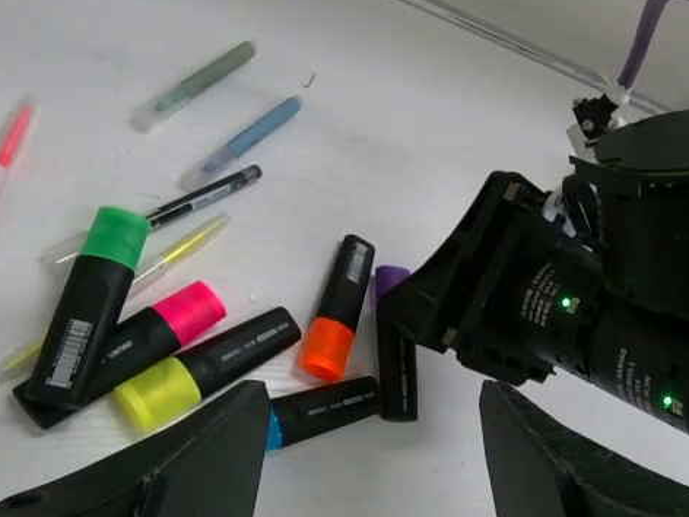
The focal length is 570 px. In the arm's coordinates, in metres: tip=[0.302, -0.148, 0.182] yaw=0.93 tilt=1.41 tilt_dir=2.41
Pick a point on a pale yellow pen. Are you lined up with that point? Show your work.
Pale yellow pen: at (16, 364)
Spot straight below the gripper: (203, 508)
Offset right in the image ≈ -0.095 m
Offset up in the image ≈ 0.054 m
Image right, in the arm's axes = (cos(yaw), sin(yaw)) = (cos(0.93), sin(0.93)) = (0.598, 0.802)
Image up, in the arm's axes = (-sin(yaw), cos(yaw)) = (-0.802, 0.598)
Move = offset right * image right + offset up * image up = -0.095 * (0.598, 0.802) + 0.054 * (-0.802, 0.598) = (-0.100, -0.044) m
New position = tip + move = (0.302, -0.148) + (-0.100, -0.044) = (0.202, -0.192) m
Distance to move = sqrt((-0.100)^2 + (-0.044)^2) = 0.109 m
Lined up (within 0.02 m)? 0.109 >= 0.02, so no
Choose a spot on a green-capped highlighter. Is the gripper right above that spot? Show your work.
Green-capped highlighter: at (101, 278)
Spot straight below the gripper: (203, 508)
Offset right in the image ≈ -0.071 m
Offset up in the image ≈ 0.095 m
Image right, in the arm's axes = (cos(yaw), sin(yaw)) = (cos(0.93), sin(0.93)) = (0.598, 0.802)
Image up, in the arm's axes = (-sin(yaw), cos(yaw)) = (-0.802, 0.598)
Move = offset right * image right + offset up * image up = -0.071 * (0.598, 0.802) + 0.095 * (-0.802, 0.598) = (-0.119, 0.000) m
New position = tip + move = (0.302, -0.148) + (-0.119, 0.000) = (0.183, -0.148) m
Distance to move = sqrt((-0.119)^2 + 0.000^2) = 0.119 m
Lined up (within 0.02 m)? 0.119 >= 0.02, so no
